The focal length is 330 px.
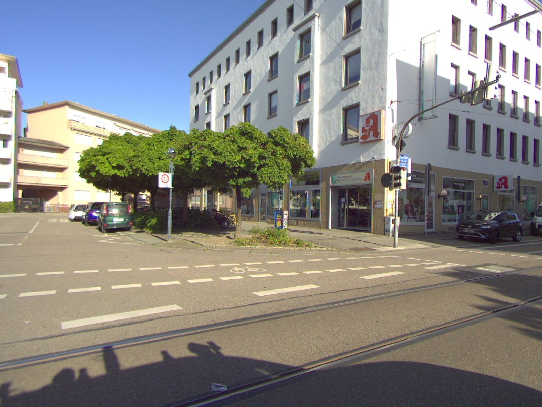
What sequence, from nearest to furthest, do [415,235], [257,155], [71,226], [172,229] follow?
1. [257,155]
2. [415,235]
3. [172,229]
4. [71,226]

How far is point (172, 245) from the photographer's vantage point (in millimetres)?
12506

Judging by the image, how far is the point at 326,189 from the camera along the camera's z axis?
852 inches

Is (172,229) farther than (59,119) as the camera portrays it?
No

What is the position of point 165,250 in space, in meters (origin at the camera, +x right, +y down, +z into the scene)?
(-3.58, 1.53, 11.12)

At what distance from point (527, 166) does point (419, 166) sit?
14978 mm

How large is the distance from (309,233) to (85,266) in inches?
437

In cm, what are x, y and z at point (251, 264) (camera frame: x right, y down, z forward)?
(-54, 155, 885)

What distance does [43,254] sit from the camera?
9.40m

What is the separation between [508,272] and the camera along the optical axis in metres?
8.40

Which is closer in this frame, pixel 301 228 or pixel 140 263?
pixel 140 263

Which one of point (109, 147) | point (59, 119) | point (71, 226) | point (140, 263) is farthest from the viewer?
point (59, 119)

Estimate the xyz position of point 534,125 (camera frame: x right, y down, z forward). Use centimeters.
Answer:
(2218, -629, 2916)

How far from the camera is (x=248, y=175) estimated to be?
1385cm

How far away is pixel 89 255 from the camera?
9437 millimetres

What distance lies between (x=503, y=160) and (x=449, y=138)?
22.6ft

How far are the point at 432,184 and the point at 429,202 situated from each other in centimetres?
109

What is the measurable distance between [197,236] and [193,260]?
17.4ft

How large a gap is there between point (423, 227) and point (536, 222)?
10544 millimetres

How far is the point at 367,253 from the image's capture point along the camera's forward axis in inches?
453

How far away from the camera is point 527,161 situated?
93.3ft

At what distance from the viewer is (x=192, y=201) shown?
42.8 metres
